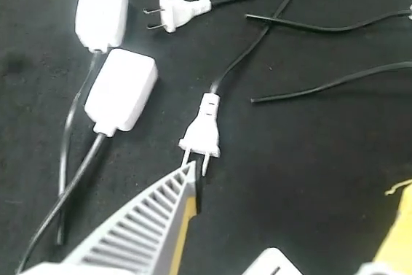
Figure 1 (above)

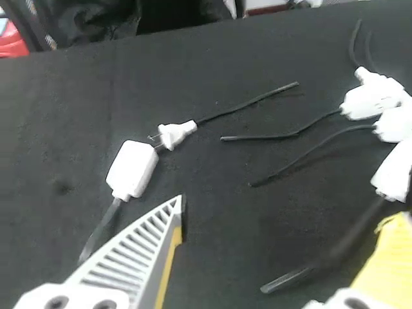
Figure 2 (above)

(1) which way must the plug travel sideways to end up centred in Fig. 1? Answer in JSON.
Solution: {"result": "right"}
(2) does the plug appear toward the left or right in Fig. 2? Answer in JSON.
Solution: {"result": "left"}
